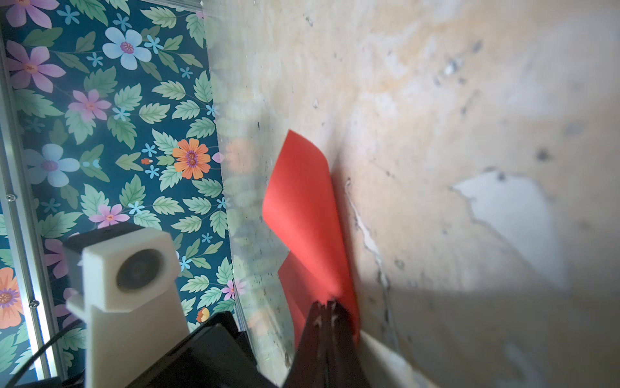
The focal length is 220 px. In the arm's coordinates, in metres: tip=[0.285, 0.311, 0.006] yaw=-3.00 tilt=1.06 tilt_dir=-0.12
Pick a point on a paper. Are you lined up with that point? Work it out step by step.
Paper: pixel (302, 201)
Going straight down, the gripper lands at: (335, 306)
Error right in the image ≈ 0.001 m
Error up in the image ≈ 0.049 m
Image right, in the arm's axes = (cos(yaw), sin(yaw)) = (cos(-3.00), sin(-3.00)) = (-0.990, -0.141)
Image up, in the arm's axes = (-sin(yaw), cos(yaw)) = (0.141, -0.990)
Move = error right · image right + error up · image up = 0.001 · (-0.990, -0.141) + 0.049 · (0.141, -0.990) = (0.006, -0.049) m
Goal = tip + move = (0.285, 0.311) + (0.006, -0.049) = (0.291, 0.262) m
Distance to move = √(0.006² + (-0.049)²) = 0.049 m
Lined up (within 0.02 m)? 0.049 ≥ 0.02, so no
